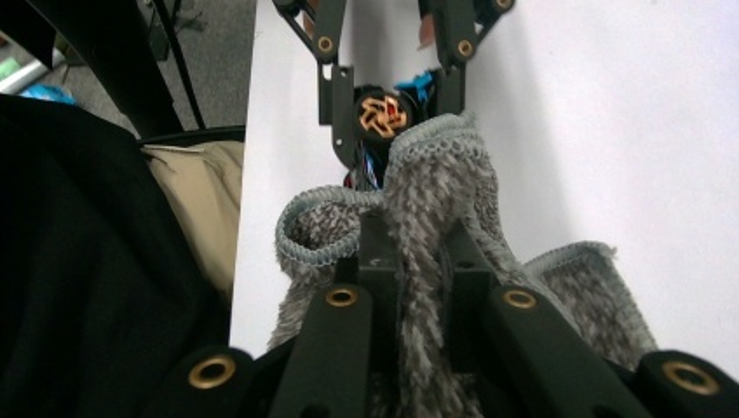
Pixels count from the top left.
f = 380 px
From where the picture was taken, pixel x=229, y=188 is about 31.0 cm away.
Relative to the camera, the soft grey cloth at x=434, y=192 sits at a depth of 8.5 cm.
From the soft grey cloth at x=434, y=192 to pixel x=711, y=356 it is 16.7 cm.
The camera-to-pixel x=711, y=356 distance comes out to 16.2 cm.
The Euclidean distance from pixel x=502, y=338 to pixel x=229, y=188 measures 28.6 cm.
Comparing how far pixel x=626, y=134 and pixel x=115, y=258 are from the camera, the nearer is pixel x=626, y=134.
